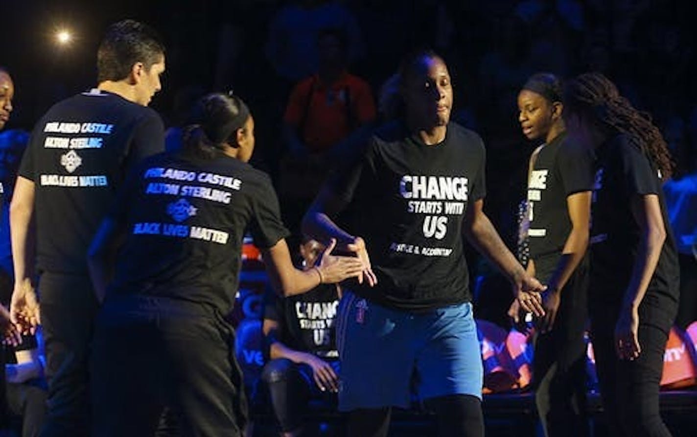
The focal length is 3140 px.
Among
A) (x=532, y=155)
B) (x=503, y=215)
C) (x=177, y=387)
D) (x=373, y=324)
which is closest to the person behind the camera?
(x=177, y=387)

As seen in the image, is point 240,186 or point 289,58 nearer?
point 240,186

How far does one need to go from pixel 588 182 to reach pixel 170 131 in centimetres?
315

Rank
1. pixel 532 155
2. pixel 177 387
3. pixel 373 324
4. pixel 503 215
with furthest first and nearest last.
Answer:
pixel 503 215 → pixel 532 155 → pixel 373 324 → pixel 177 387

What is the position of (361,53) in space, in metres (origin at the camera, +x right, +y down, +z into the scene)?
(0.10, -1.17, 22.28)

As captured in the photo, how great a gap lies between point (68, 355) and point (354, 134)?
22.4ft

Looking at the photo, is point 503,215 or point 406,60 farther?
point 503,215

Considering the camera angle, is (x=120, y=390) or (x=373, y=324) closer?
(x=120, y=390)

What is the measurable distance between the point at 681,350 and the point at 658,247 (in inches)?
190

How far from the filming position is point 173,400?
36.7ft

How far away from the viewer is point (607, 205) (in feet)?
45.0

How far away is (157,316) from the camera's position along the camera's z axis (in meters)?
11.2

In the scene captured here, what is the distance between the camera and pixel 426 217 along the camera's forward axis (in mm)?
13266

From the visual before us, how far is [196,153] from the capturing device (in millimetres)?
11633

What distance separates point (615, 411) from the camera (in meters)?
13.5

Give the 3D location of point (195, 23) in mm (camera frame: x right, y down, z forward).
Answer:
(-1112, -1418, 22797)

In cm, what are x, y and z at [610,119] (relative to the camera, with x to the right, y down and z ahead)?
(116, -44, 1389)

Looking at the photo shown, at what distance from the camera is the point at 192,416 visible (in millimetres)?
11211

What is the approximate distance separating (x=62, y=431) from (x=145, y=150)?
1.24 m

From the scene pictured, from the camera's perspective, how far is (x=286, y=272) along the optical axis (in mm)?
12086

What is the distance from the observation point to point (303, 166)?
67.2ft

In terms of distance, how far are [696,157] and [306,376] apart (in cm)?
466

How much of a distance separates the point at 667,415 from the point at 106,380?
7156 mm
